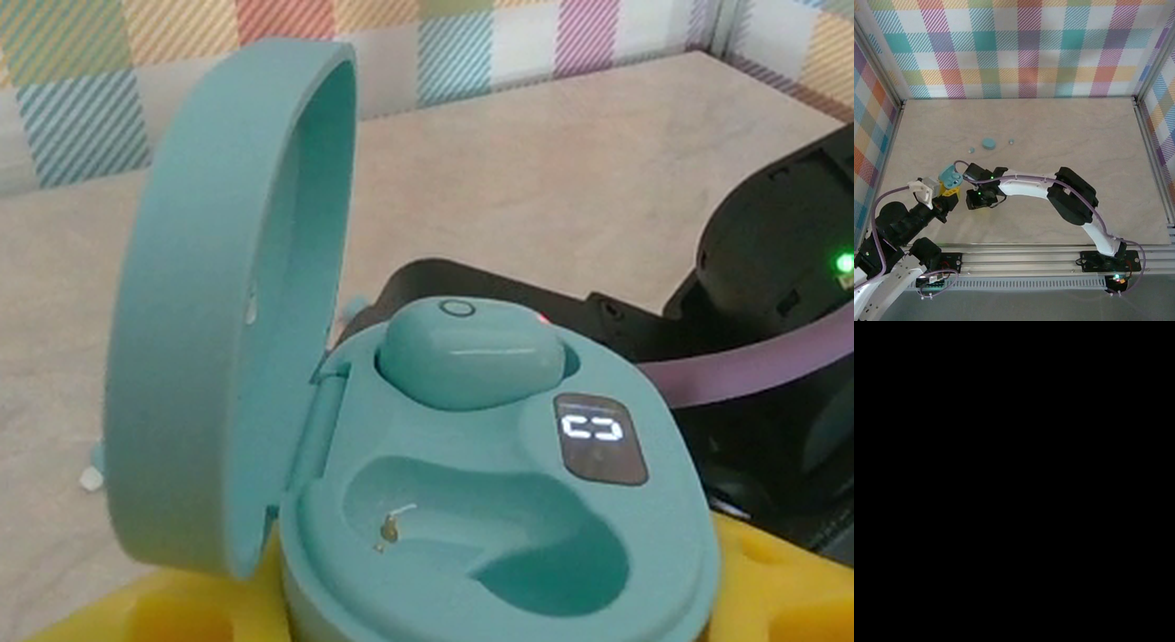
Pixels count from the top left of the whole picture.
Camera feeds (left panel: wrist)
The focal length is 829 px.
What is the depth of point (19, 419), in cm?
45.3
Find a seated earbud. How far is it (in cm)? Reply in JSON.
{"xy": [465, 359], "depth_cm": 8.7}
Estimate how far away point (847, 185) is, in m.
0.185
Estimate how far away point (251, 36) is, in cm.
69.8
